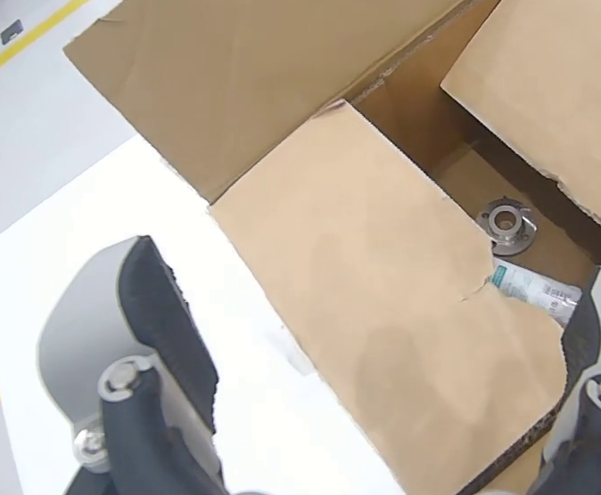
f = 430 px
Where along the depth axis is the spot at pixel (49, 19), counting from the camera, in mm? 2033 mm
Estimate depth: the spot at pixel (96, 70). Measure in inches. 10.2 in
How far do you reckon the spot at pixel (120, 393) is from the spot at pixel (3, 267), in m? 0.618 m
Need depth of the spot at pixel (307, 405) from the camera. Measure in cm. 39.3 cm
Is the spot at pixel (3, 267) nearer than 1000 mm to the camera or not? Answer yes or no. Yes
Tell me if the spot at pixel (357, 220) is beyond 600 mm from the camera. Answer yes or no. No
